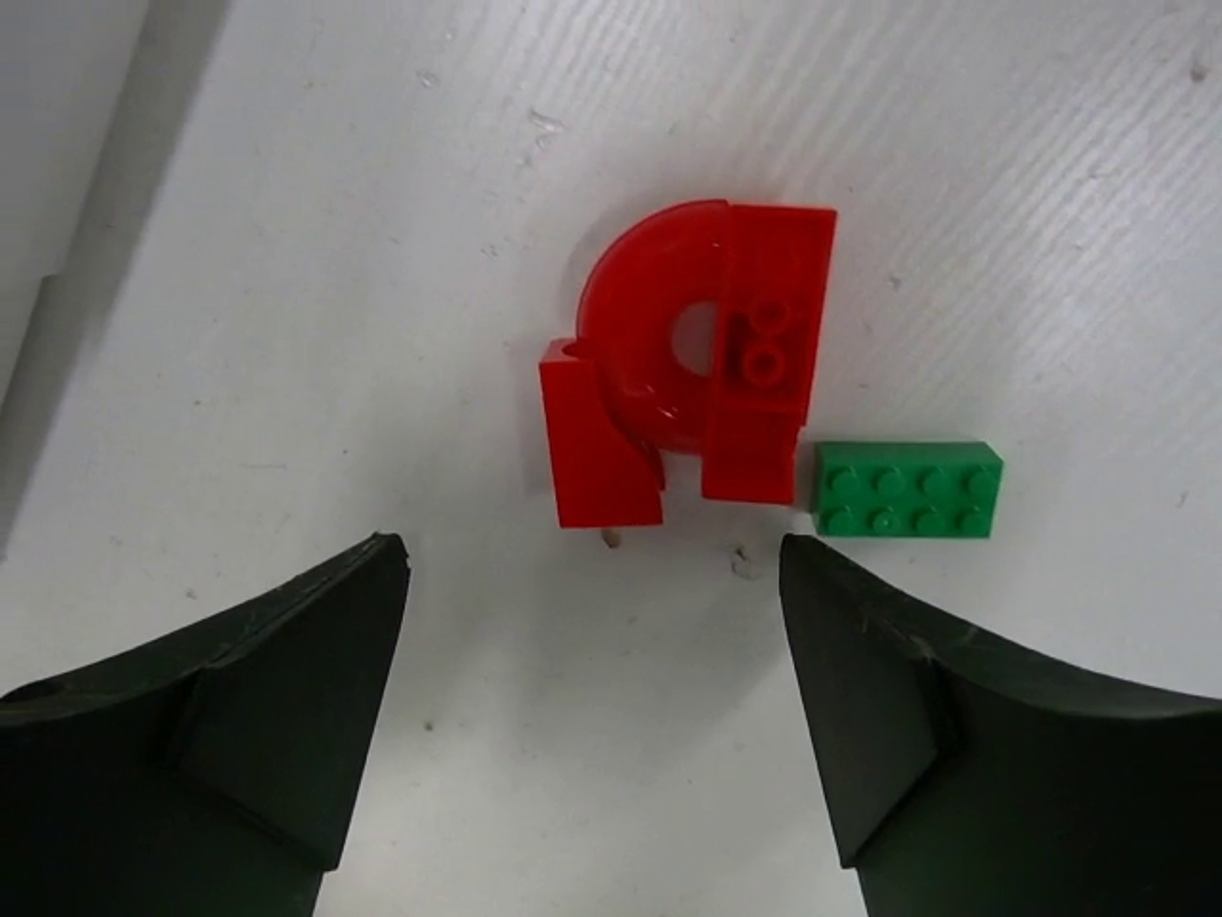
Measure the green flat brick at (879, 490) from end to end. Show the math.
True size ≈ 3.2 cm
Opposite edges: (814, 490), (999, 490)
Size in pixels = 999 − 814 = 185 px
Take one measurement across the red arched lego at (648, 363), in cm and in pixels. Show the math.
True size ≈ 4.5 cm
Opposite edges: (545, 355), (814, 378)
Size in pixels = √((814 − 545)² + (378 − 355)²) = 270 px
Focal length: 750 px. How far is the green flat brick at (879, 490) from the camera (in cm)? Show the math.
Distance from the camera = focal length × true size / size in pixels = 750 × 3.2 / 185 = 13.0 cm
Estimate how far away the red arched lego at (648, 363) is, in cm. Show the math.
Distance from the camera = focal length × true size / size in pixels = 750 × 4.5 / 270 = 12.5 cm
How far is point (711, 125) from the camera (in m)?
0.121
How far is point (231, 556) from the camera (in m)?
0.164
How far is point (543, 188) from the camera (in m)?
0.127
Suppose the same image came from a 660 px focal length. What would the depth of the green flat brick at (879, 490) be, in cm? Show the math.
Distance from the camera = focal length × true size / size in pixels = 660 × 3.2 / 185 = 11.4 cm
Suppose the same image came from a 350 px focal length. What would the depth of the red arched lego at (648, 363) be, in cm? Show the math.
Distance from the camera = focal length × true size / size in pixels = 350 × 4.5 / 270 = 5.8 cm
